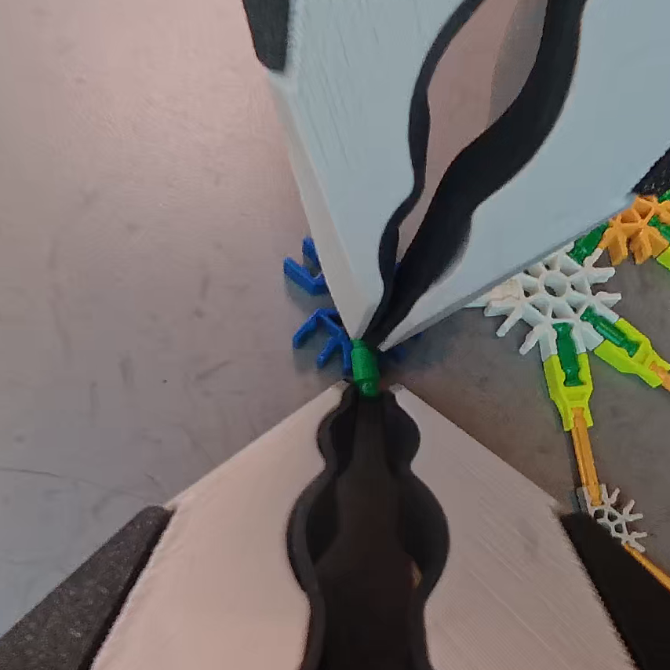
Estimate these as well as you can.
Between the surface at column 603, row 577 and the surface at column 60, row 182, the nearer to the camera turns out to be the surface at column 603, row 577.
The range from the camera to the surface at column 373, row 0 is 0.090 meters.
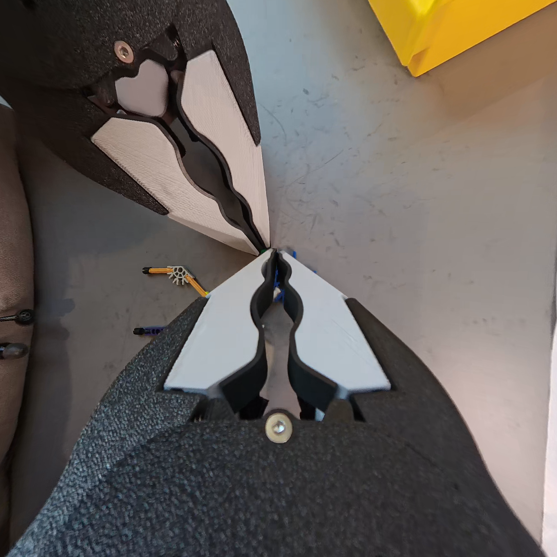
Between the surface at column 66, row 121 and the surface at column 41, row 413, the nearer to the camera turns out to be the surface at column 66, row 121.
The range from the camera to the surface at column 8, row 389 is 0.191 meters.
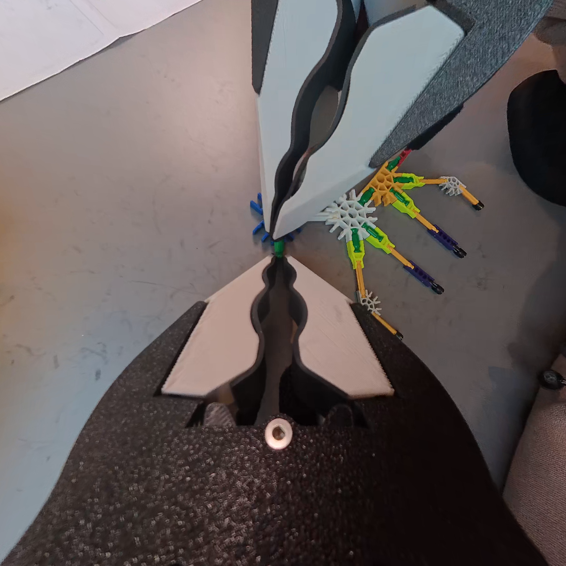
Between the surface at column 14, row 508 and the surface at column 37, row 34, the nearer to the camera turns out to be the surface at column 14, row 508.
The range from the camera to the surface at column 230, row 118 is 0.167 meters.
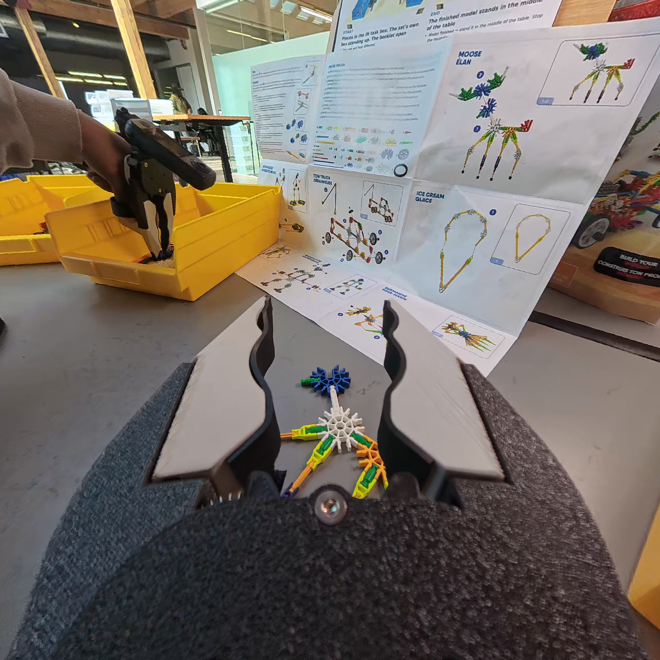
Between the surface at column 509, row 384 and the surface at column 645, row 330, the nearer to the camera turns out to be the surface at column 509, row 384.
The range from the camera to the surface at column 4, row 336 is 0.320 meters.
